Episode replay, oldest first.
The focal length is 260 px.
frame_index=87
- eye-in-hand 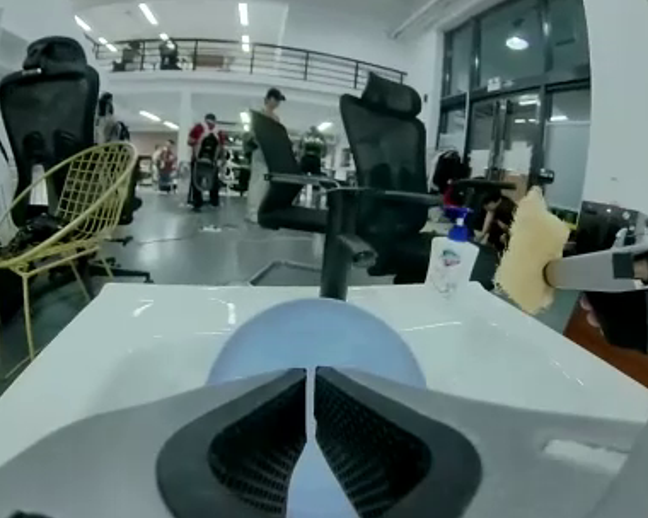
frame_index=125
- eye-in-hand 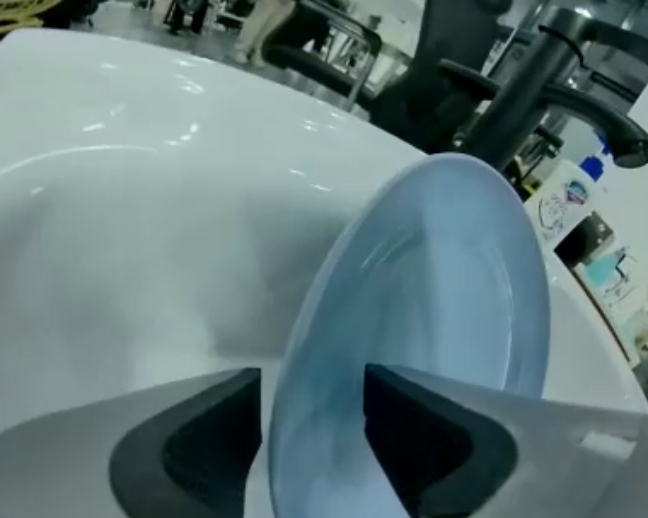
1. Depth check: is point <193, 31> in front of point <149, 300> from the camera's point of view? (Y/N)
N
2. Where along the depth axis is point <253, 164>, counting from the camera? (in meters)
0.12
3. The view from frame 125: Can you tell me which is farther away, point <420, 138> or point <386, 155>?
point <420, 138>
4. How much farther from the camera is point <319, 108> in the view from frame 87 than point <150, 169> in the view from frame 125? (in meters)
4.63
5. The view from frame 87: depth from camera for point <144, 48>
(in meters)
3.45
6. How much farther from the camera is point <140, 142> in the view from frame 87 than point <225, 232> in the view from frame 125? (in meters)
4.14
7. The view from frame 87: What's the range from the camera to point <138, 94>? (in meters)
3.74
